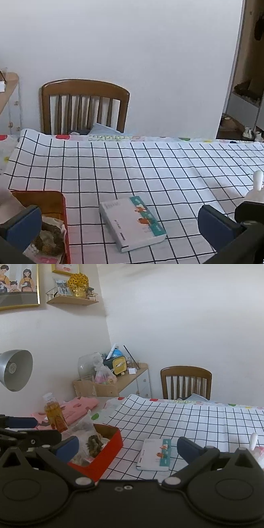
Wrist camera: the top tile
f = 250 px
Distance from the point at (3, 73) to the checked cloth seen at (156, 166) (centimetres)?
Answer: Roughly 98.9 cm.
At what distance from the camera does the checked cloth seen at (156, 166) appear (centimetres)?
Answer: The depth is 65.8 cm.
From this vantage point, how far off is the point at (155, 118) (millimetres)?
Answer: 1557 mm.
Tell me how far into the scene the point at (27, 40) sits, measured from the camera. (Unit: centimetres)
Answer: That's 116.6 cm.
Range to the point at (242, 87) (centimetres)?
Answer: It's about 316.3 cm away.
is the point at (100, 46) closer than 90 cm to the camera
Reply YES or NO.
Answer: NO
